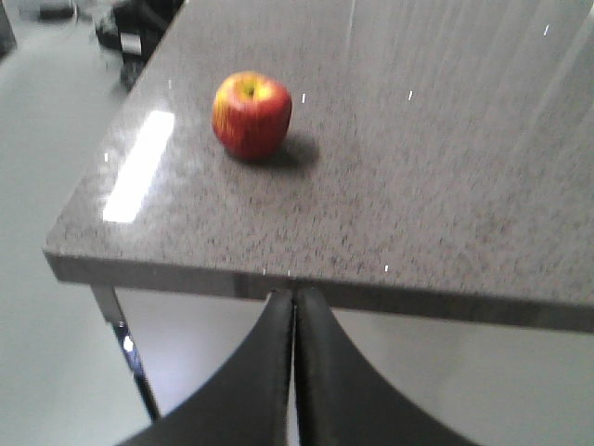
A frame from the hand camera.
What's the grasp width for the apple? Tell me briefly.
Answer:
The width across the apple works out to 2.7 inches.
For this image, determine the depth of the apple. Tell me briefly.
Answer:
The apple appears at a camera distance of 15.2 inches.
